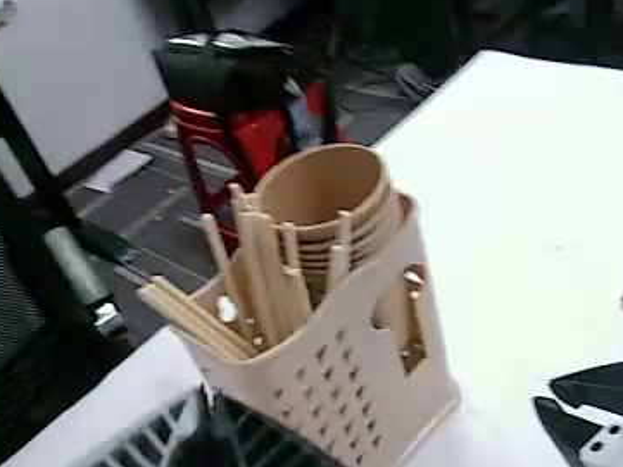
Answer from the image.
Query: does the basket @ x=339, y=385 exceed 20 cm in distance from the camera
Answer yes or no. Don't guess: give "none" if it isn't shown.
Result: Yes.
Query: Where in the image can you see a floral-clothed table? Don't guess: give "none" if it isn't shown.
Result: none
